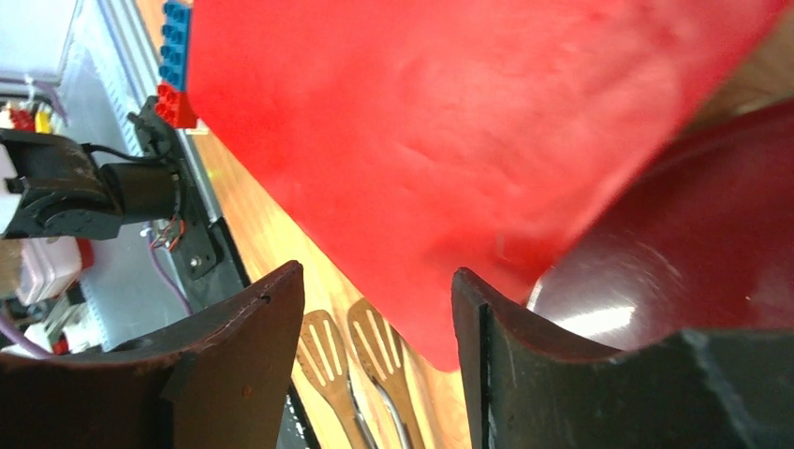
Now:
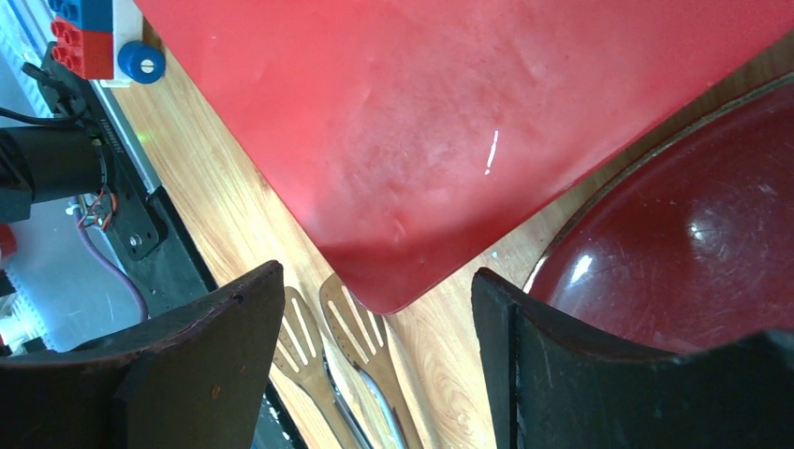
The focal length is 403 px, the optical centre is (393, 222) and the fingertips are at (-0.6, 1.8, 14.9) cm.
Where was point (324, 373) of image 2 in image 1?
[347, 391]
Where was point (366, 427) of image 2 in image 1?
[382, 447]
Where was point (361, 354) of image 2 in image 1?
[380, 372]
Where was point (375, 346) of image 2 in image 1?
[393, 366]
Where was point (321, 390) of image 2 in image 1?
[344, 407]
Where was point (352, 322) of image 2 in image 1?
[374, 343]
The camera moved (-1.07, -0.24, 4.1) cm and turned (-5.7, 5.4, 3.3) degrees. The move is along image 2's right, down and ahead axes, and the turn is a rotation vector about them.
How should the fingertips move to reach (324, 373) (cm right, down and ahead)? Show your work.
Same point in image 1: (347, 391)
Lens distortion: small
With the camera's turn undone = (347, 391) rotated by (5.7, -5.4, -3.3) degrees = (319, 351)
Disparity in y = 351 - 373 = -22 px
Pixels from centre = 351 - 222 = 129 px
Depth = (focal length * move down - pixels from centre * move ahead) / disparity = (403 * (-0.24) - 129 * 4.1) / (-22) = (-96.72 - 528.9) / (-22) = -625.62 / (-22) = 28.4 cm
Right of the camera = (x - centre x) * depth / focal length = (324 - 393) * 28.4 / 403 = -4.9 cm
Down from the camera = (y - centre y) * depth / focal length = (373 - 222) * 28.4 / 403 = 10.6 cm
Offset = (right, down, depth) - fingertips = (-4.9, 10.6, 28.4) - (-0.6, 1.8, 14.9) = (-4.3, 8.8, 13.5) cm
Between the fingers? no
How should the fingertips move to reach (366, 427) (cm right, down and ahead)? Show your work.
Same point in image 1: (382, 447)
Lens distortion: small
With the camera's turn undone = (382, 447) rotated by (5.7, -5.4, -3.3) degrees = (357, 399)
Disparity in y = 399 - 427 = -28 px
Pixels from centre = 399 - 222 = 177 px
Depth = (focal length * move down - pixels from centre * move ahead) / disparity = (403 * (-0.24) - 177 * 4.1) / (-28) = (-96.72 - 725.7) / (-28) = -822.42 / (-28) = 29.4 cm
Right of the camera ~ -1.9 cm
Down from the camera ~ 15.1 cm
Offset = (right, down, depth) - fingertips = (-1.9, 15.1, 29.4) - (-0.6, 1.8, 14.9) = (-1.3, 13.3, 14.5) cm
Between the fingers? no
